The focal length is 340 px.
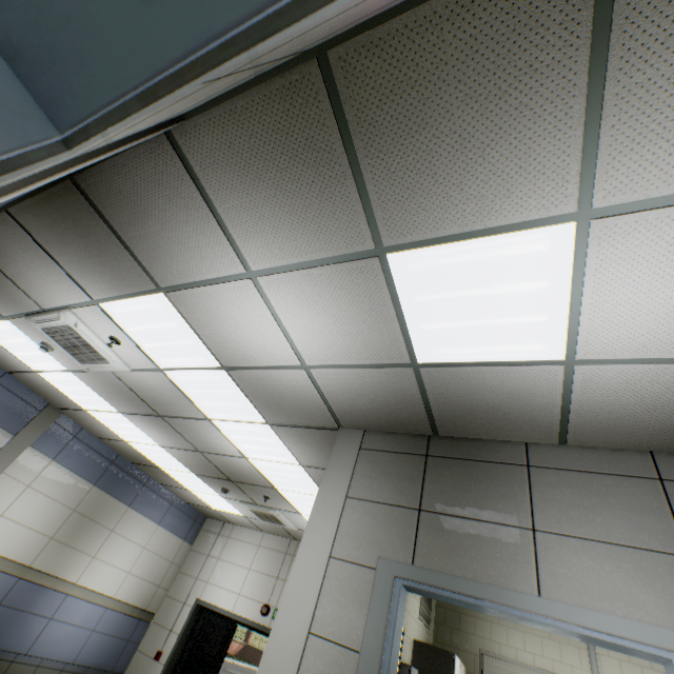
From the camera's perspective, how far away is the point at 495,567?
2.33 metres

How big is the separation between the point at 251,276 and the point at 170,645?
9.05 metres

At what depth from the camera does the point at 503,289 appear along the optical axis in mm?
1957

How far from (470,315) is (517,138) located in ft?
3.29

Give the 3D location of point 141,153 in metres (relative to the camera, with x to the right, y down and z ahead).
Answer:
(-1.19, -1.12, 2.05)

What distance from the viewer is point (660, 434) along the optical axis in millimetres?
2359

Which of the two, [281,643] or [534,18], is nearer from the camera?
[534,18]

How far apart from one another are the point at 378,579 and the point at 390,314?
196 centimetres

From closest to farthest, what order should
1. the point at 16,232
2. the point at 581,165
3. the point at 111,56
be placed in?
the point at 111,56, the point at 581,165, the point at 16,232

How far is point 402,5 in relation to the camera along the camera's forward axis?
129 centimetres

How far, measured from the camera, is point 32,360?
502 centimetres

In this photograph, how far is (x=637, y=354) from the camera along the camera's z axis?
78.3 inches

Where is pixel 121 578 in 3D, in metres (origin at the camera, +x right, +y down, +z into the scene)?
(-4.62, 5.19, 7.23)

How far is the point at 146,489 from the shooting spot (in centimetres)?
784

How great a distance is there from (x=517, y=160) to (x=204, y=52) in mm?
1459

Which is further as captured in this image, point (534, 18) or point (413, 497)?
point (413, 497)

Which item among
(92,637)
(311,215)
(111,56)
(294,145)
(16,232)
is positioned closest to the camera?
(111,56)

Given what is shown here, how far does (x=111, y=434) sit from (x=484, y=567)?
6.77 metres

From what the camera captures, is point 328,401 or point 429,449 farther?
point 328,401

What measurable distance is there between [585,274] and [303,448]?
138 inches

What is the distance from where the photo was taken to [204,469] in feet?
20.3

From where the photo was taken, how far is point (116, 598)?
278 inches

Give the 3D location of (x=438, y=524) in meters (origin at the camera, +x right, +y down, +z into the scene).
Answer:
(0.80, 1.48, 2.64)
